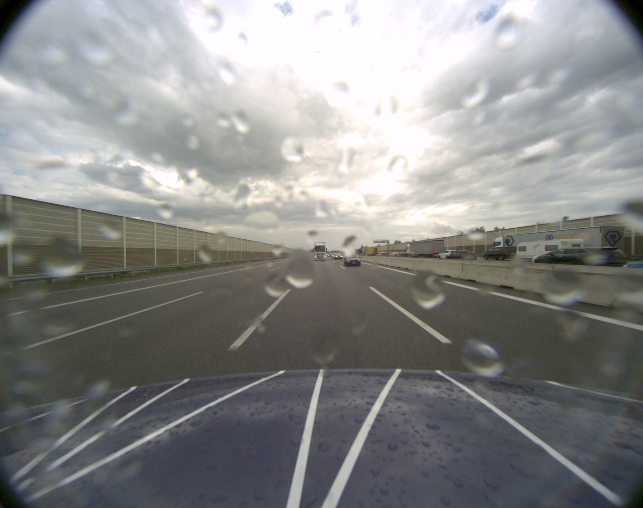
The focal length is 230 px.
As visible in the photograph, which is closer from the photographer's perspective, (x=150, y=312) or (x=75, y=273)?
(x=150, y=312)

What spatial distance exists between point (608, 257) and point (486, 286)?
11.4 m

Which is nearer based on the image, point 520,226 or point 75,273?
point 75,273

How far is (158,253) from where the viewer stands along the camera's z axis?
86.1ft

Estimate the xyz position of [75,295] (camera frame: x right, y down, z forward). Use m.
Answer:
(-11.74, 1.83, 10.72)

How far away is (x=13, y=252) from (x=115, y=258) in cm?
685

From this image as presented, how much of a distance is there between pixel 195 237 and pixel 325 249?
2636 centimetres

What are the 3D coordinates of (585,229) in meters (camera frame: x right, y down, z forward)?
(31.79, -3.27, 27.29)

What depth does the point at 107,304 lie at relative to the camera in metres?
8.34

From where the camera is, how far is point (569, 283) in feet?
21.0

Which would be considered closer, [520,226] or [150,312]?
[150,312]

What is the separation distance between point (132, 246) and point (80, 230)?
5131mm

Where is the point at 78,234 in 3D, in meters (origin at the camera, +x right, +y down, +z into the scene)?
(-19.28, -1.72, 17.80)

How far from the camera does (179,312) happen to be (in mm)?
6802

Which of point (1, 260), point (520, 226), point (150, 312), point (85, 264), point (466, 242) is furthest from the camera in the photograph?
point (466, 242)

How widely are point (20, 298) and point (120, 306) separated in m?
7.35

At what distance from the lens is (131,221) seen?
22.9 meters

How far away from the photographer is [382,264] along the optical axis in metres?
26.6

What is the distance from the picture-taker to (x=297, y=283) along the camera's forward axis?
12573 mm

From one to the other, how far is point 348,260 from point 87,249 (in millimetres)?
24162

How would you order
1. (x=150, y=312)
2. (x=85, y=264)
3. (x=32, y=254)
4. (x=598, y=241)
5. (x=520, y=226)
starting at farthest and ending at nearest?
(x=520, y=226), (x=598, y=241), (x=85, y=264), (x=32, y=254), (x=150, y=312)

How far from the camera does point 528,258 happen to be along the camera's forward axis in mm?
27617

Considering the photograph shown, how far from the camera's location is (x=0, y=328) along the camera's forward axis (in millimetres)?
5699
